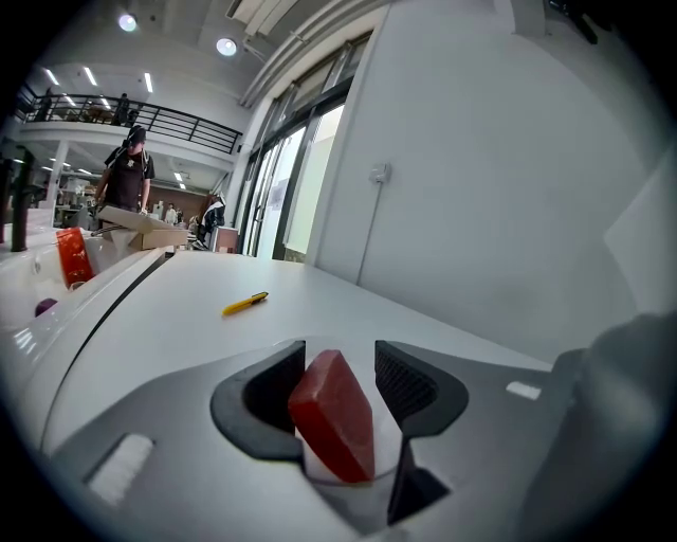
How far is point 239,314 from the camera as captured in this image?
22.2 centimetres

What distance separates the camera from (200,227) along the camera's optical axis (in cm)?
305.5

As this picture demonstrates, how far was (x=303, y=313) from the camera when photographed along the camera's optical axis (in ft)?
0.94

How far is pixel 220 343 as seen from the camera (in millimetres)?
150

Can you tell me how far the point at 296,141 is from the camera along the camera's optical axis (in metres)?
1.95

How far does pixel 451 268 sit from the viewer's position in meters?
0.48

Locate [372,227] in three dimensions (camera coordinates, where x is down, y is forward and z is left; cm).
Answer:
(-16.7, 68.5, -13.4)

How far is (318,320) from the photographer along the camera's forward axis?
27.9 centimetres

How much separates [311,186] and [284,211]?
472mm

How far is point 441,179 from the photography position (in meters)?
0.50

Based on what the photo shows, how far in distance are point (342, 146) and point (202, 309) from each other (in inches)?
40.01

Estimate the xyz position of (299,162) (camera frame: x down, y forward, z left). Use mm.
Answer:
(-1248, 1719, 514)

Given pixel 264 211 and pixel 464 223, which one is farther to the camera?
pixel 264 211

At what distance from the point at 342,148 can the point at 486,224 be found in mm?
836

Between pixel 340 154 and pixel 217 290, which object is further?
pixel 340 154

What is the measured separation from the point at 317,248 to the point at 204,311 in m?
0.71

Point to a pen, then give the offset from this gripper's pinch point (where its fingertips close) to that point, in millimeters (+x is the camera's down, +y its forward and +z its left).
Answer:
(244, 304), offset (14, 138, 176)

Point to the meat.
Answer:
(332,415)

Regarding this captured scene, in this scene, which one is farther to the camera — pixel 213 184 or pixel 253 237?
pixel 213 184
